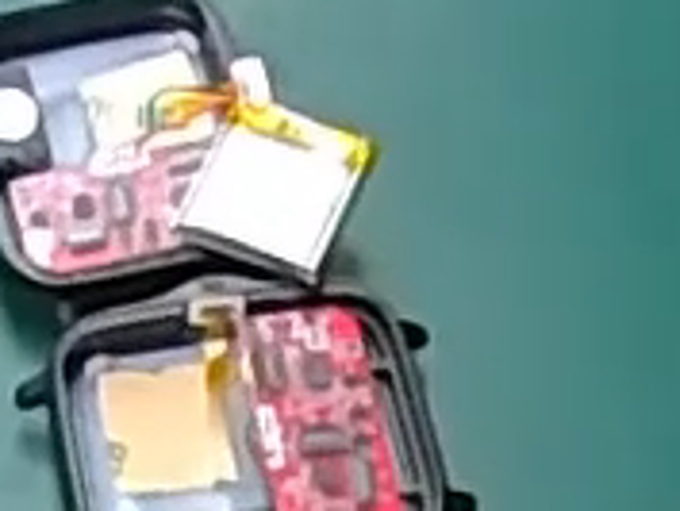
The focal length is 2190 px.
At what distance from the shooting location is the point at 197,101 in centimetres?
27.8

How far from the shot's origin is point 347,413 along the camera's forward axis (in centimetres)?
26.1

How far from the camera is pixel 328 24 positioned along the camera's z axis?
30.2 cm

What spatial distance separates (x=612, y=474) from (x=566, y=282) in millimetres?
27

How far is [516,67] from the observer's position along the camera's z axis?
301 millimetres

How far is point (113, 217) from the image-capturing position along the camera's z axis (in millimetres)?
272

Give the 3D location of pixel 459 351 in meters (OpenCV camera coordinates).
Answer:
(0.015, 0.012, 0.276)

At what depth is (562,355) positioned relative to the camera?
0.279 meters

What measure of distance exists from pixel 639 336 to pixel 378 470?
4.2 cm

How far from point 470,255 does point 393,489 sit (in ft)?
0.129

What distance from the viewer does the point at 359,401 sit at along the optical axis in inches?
10.31

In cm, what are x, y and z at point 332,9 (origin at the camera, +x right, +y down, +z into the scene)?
(-0.1, -3.4, 30.3)

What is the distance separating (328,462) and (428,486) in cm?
1.2

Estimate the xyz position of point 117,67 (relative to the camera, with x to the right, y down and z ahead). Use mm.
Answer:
(-29, -25, 289)

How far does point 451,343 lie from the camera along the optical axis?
0.276m

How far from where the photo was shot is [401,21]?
303mm
